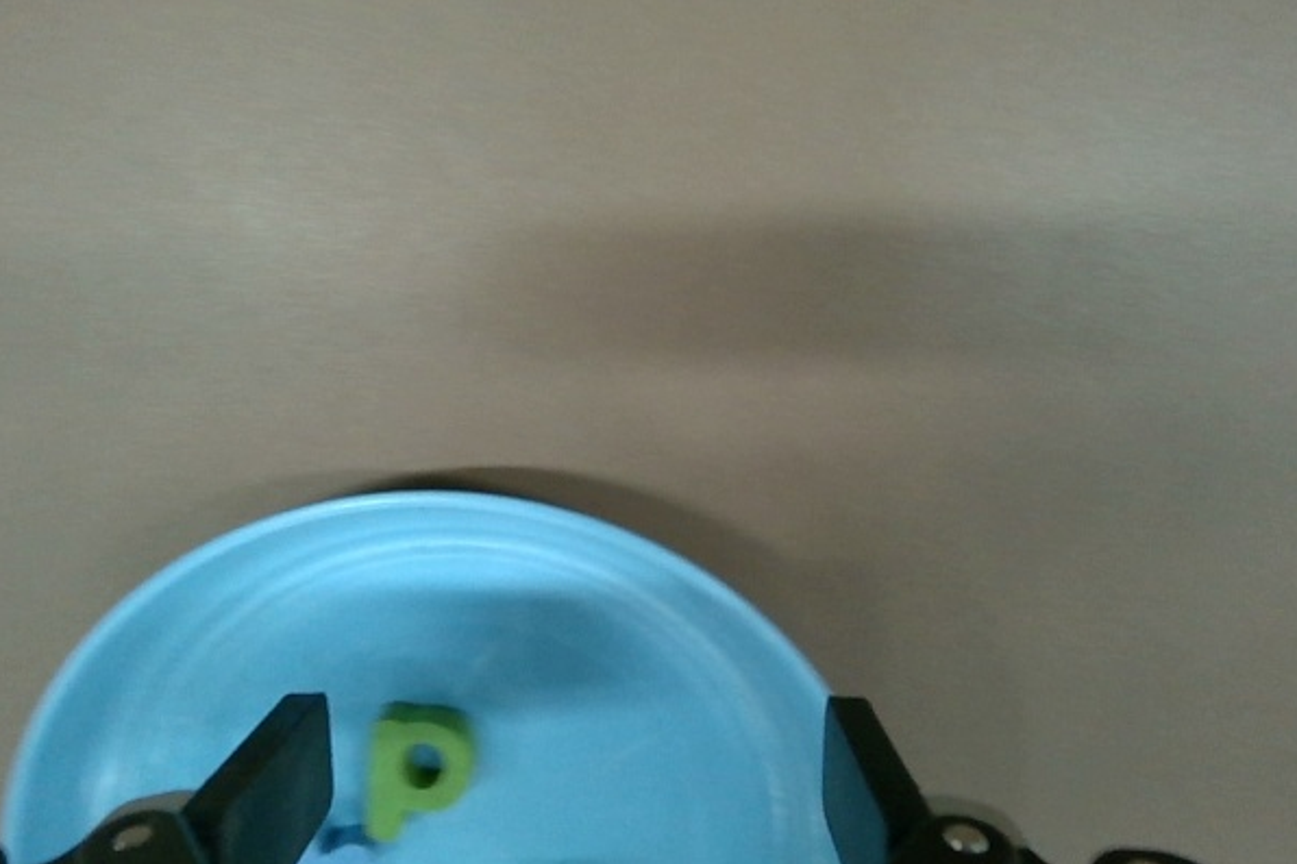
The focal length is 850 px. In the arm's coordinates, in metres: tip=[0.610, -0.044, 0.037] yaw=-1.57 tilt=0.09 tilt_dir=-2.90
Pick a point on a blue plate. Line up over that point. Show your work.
Blue plate: at (647, 614)
Where the gripper would land: (582, 656)
Error right in the picture ~ 0.016 m
Error up in the picture ~ 0.012 m
Picture right, in the arm's axes = (cos(yaw), sin(yaw)) = (cos(-1.57), sin(-1.57)) = (0.001, -1.000)
Picture up, in the arm's axes = (-sin(yaw), cos(yaw)) = (1.000, 0.001)
Move = error right * picture right + error up * picture up = 0.016 * (0.001, -1.000) + 0.012 * (1.000, 0.001) = (0.012, -0.016) m
Goal = tip + move = (0.610, -0.044) + (0.012, -0.016) = (0.622, -0.060) m
Length of the move = sqrt(0.012**2 + (-0.016)**2) = 0.02000 m
Already lined up (within 0.02 m)? 0.02000 >= 0.02, so no
